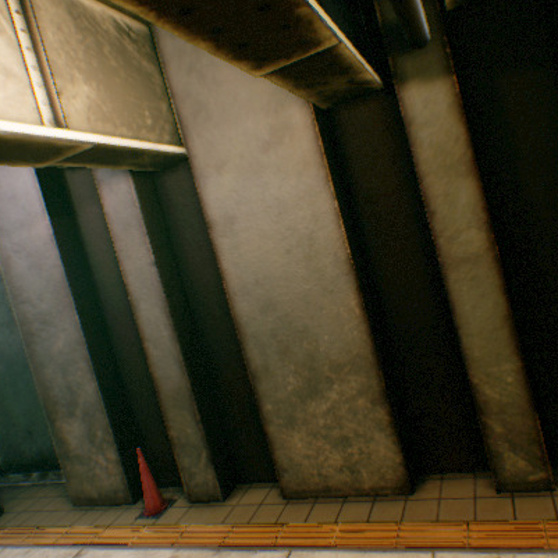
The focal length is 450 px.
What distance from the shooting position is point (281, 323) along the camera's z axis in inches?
194

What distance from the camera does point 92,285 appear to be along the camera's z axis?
6403 mm

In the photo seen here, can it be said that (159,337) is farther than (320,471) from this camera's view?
Yes

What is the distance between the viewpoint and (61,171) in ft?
20.6

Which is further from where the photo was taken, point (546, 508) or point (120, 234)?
point (120, 234)

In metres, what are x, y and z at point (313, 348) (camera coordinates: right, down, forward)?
(0.39, 0.74, 4.84)

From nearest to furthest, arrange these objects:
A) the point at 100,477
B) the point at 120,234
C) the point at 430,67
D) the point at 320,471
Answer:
1. the point at 430,67
2. the point at 320,471
3. the point at 120,234
4. the point at 100,477

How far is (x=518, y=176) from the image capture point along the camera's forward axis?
402 centimetres

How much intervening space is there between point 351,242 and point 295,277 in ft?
2.31

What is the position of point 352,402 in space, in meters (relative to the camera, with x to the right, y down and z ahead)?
(0.80, 1.31, 4.77)

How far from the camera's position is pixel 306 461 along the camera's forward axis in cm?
514

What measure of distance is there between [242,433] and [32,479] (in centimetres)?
471

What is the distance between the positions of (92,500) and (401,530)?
4536 mm

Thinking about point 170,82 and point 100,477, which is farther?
point 100,477

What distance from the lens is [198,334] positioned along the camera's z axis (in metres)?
5.86

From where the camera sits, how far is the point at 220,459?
228 inches

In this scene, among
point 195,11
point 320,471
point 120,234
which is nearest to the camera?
point 195,11

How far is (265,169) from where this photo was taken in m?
4.68

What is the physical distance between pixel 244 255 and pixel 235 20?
9.37 feet

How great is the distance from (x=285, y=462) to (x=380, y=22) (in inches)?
186

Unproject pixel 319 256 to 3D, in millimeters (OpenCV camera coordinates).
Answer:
(436, -242, 4614)

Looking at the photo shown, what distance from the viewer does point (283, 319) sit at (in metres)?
4.92

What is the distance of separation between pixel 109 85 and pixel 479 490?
5433mm
